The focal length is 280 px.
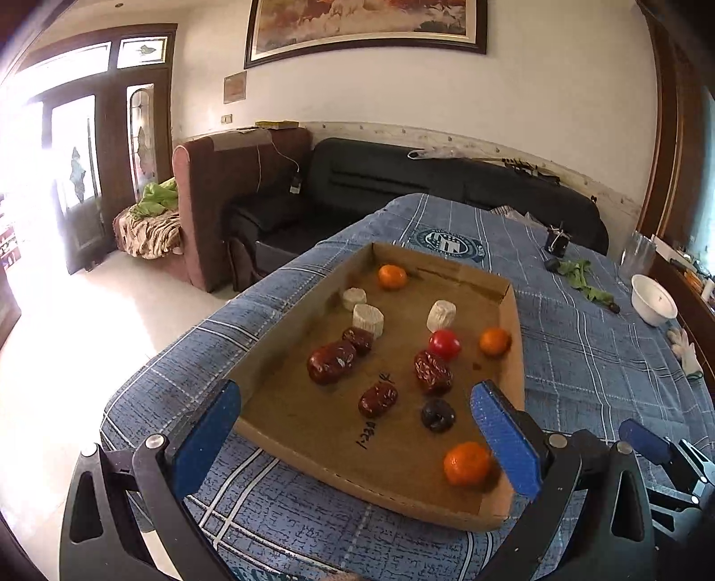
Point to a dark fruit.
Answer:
[437, 414]

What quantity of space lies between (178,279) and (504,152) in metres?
2.231

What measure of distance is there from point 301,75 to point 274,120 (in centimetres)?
44.2

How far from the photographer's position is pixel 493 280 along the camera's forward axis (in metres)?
0.330

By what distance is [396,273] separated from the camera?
1.082 feet

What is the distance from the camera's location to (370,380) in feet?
0.737

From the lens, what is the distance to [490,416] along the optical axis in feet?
0.284

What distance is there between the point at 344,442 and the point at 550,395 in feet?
0.693

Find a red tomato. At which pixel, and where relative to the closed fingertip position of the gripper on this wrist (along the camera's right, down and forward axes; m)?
[444, 344], offset (0.080, 0.005, 0.106)

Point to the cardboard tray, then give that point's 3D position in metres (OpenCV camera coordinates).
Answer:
(515,322), at (0.171, 0.023, 0.258)

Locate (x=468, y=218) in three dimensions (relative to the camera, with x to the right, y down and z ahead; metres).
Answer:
(0.289, -0.211, 0.644)

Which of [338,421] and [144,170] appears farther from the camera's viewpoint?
[144,170]

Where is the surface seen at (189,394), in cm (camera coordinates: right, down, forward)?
(-13.8, 7.8, 18.8)

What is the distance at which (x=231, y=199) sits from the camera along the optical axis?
4.440 feet

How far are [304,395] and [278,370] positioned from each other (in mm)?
34

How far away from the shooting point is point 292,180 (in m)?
1.595

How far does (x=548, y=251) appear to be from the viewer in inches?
20.88

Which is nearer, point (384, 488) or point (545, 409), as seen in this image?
point (384, 488)

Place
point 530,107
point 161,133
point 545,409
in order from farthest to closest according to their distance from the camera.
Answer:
point 161,133 > point 530,107 > point 545,409

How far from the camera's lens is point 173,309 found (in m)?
1.373
